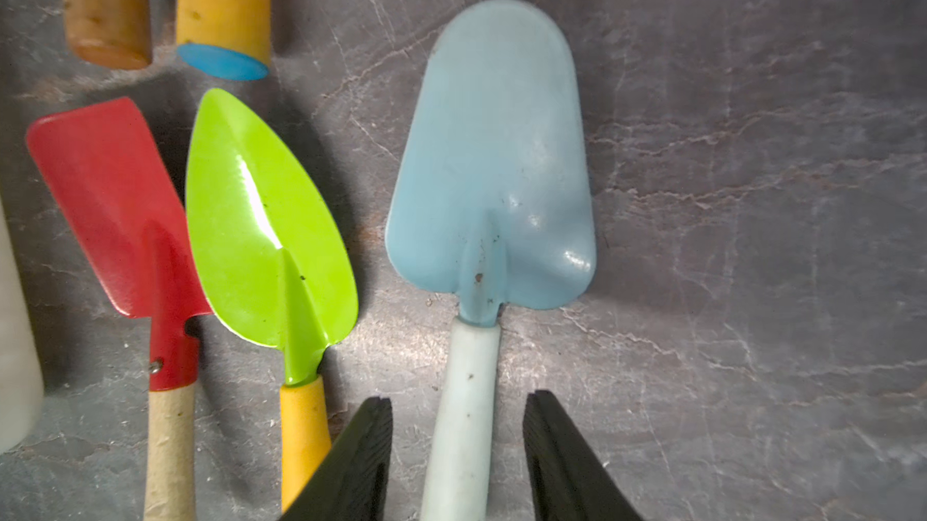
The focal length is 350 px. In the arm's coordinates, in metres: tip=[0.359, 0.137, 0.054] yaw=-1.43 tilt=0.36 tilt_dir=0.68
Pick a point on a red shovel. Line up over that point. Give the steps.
Red shovel: pixel (109, 205)
Going straight down, the gripper lands at: (475, 374)
Offset right in the picture ≈ -0.171 m
Offset up in the picture ≈ 0.049 m
Picture right, in the arm's axes = (cos(yaw), sin(yaw)) = (cos(-1.43), sin(-1.43)) = (0.140, -0.990)
Picture up, in the arm's axes = (-sin(yaw), cos(yaw)) = (0.990, 0.140)
Move = offset right × picture right + offset up × picture up = -0.171 × (0.140, -0.990) + 0.049 × (0.990, 0.140) = (0.025, 0.176) m
New position = tip + move = (0.359, 0.137) + (0.025, 0.176) = (0.384, 0.313) m
Length of the move = √(0.025² + 0.176²) = 0.178 m
Already lined up (within 0.02 m)? 0.178 ≥ 0.02, so no
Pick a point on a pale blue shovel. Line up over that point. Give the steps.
Pale blue shovel: pixel (492, 183)
Going straight down, the gripper lands at: (475, 374)
Offset right in the picture ≈ 0.006 m
Offset up in the picture ≈ 0.061 m
Picture right, in the arm's axes = (cos(yaw), sin(yaw)) = (cos(-1.43), sin(-1.43)) = (0.140, -0.990)
Picture up, in the arm's axes = (-sin(yaw), cos(yaw)) = (0.990, 0.140)
Move = offset right × picture right + offset up × picture up = 0.006 × (0.140, -0.990) + 0.061 × (0.990, 0.140) = (0.061, 0.003) m
New position = tip + move = (0.359, 0.137) + (0.061, 0.003) = (0.420, 0.140) m
Length of the move = √(0.061² + 0.003²) = 0.061 m
Already lined up (within 0.02 m)? 0.061 ≥ 0.02, so no
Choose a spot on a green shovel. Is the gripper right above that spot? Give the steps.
Green shovel: pixel (259, 226)
Going straight down, the gripper lands at: (475, 374)
Offset right in the picture ≈ -0.092 m
Offset up in the picture ≈ 0.043 m
Picture right, in the arm's axes = (cos(yaw), sin(yaw)) = (cos(-1.43), sin(-1.43)) = (0.140, -0.990)
Picture up, in the arm's axes = (-sin(yaw), cos(yaw)) = (0.990, 0.140)
Move = offset right × picture right + offset up × picture up = -0.092 × (0.140, -0.990) + 0.043 × (0.990, 0.140) = (0.030, 0.097) m
New position = tip + move = (0.359, 0.137) + (0.030, 0.097) = (0.389, 0.234) m
Length of the move = √(0.030² + 0.097²) = 0.102 m
Lined up (within 0.02 m)? 0.102 ≥ 0.02, so no
